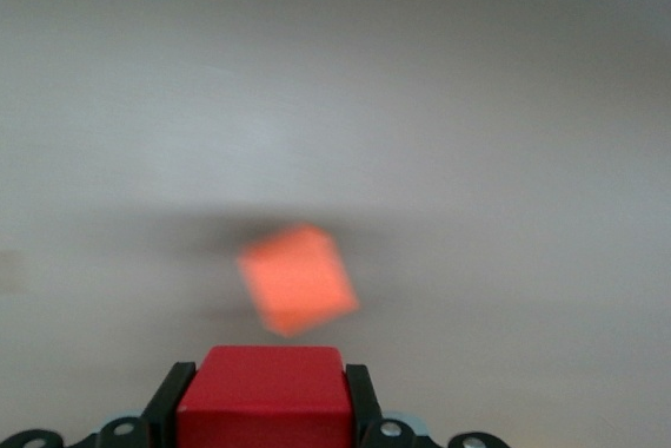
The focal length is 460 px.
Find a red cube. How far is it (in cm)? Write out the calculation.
Pixel: (260, 415)
Edge pixels: (177, 419), (352, 419)
Apparent span = 352 - 177 = 175 px
True span ≈ 4.7 cm
Depth = focal length × true span / apparent span = 460 × 4.7 / 175 = 12.4 cm
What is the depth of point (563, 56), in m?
0.33
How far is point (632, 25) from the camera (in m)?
0.33
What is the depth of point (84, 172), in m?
0.30
